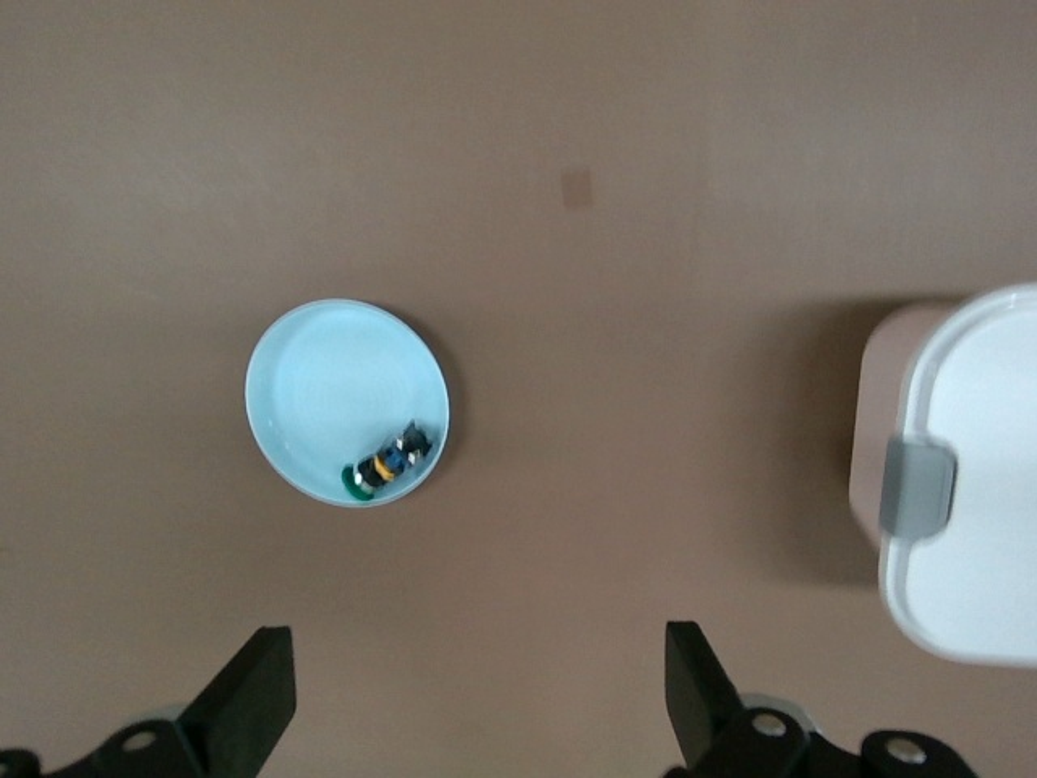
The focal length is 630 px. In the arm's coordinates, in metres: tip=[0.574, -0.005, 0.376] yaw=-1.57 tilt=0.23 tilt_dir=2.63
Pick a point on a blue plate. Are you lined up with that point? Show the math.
Blue plate: at (324, 383)
Going straight down, the gripper lands at: (561, 340)
Offset right in the image ≈ -0.213 m
Offset up in the image ≈ -0.039 m
Image right, in the arm's axes = (cos(yaw), sin(yaw)) = (cos(-1.57), sin(-1.57)) = (0.001, -1.000)
Image up, in the arm's axes = (-sin(yaw), cos(yaw)) = (1.000, 0.001)
Move = offset right × image right + offset up × image up = -0.213 × (0.001, -1.000) + (-0.039) × (1.000, 0.001) = (-0.039, 0.213) m
New position = tip + move = (0.574, -0.005) + (-0.039, 0.213) = (0.535, 0.208) m
Length of the move = √((-0.039)² + 0.213²) = 0.217 m
Lined up (within 0.02 m)? 0.217 ≥ 0.02, so no
